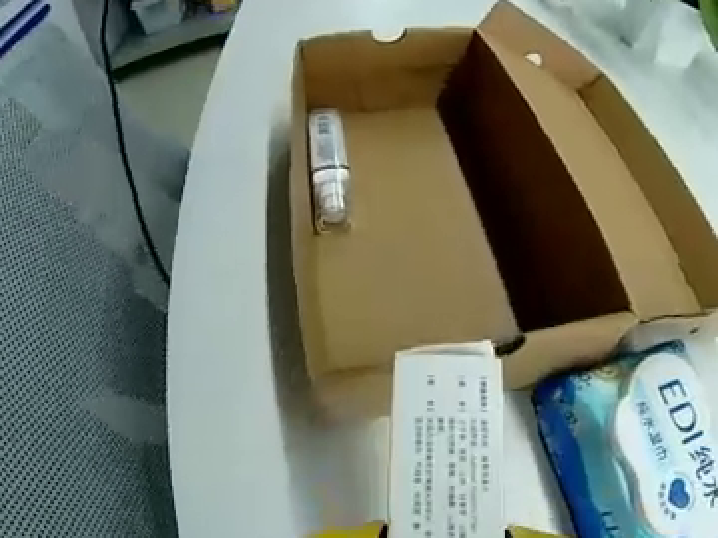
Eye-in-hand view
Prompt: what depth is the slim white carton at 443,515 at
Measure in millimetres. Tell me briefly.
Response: From the lens, the slim white carton at 443,515 is about 80 mm away.

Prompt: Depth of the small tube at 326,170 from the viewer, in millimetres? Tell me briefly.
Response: From the lens, the small tube at 326,170 is about 302 mm away.

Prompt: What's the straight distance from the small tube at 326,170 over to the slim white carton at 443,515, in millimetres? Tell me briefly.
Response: The small tube at 326,170 and the slim white carton at 443,515 are 259 mm apart.

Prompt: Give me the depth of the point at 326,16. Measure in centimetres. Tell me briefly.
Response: Relative to the camera, the point at 326,16 sits at a depth of 53.2 cm.

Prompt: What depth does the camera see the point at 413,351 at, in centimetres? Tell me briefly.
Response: The point at 413,351 appears at a camera distance of 10.3 cm.

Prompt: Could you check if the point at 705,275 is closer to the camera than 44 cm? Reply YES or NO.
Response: YES

